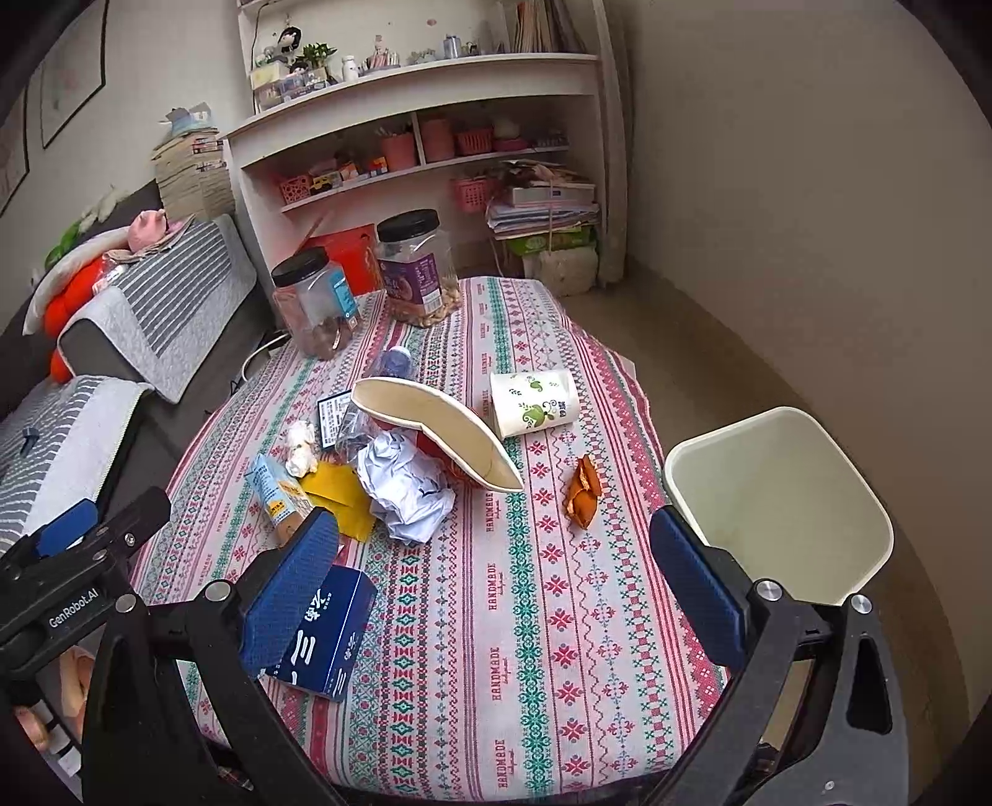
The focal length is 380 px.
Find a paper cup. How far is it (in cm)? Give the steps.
Position in the image: (528, 401)
Edge pixels: (493, 406), (578, 400)
Apparent size = sqrt((578 - 493)^2 + (406 - 400)^2) = 85 px
Actual size: about 8.3 cm
Depth = focal length * actual size / apparent size = 380 * 8.3 / 85 = 37.1 cm
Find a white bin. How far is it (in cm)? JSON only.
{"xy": [766, 488], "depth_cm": 41.7}
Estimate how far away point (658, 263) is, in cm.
101.6
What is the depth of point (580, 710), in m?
0.194
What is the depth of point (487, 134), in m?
1.024
